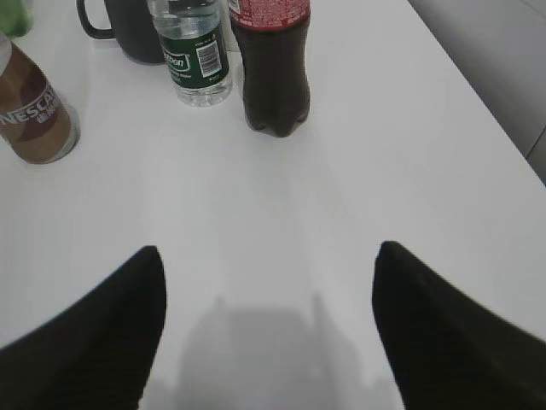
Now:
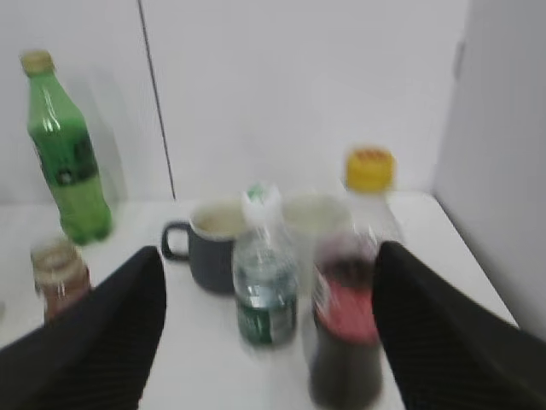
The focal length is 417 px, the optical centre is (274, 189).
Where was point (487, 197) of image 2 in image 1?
out of view
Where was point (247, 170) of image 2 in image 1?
out of view
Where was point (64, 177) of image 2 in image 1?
out of view
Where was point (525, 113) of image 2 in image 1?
out of view
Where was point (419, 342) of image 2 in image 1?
on the gripper
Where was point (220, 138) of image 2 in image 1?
out of view
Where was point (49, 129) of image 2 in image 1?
out of view
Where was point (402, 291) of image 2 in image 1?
on the gripper
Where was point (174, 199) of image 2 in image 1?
out of view
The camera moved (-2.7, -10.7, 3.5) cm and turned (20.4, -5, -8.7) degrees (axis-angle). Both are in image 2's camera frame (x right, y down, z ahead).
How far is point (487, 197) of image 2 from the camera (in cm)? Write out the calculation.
Same point in image 1: out of view, so can't triangulate
Depth by eye ~ 53.4 cm
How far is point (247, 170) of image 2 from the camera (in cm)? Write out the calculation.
Same point in image 1: out of view, so can't triangulate
Depth by eye ~ 66.4 cm
